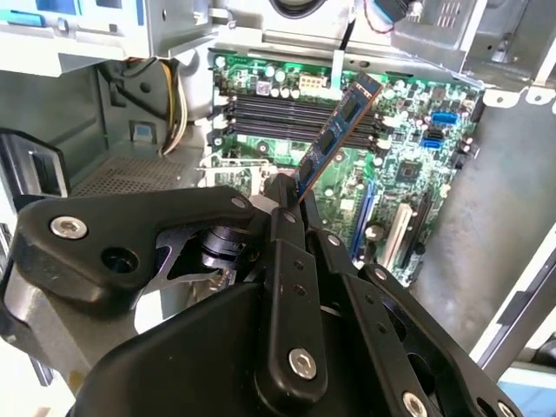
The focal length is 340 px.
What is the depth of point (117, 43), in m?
0.158
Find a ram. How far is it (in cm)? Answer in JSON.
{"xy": [343, 130], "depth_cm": 13.4}
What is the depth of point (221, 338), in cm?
6.8
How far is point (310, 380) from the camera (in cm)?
6.0
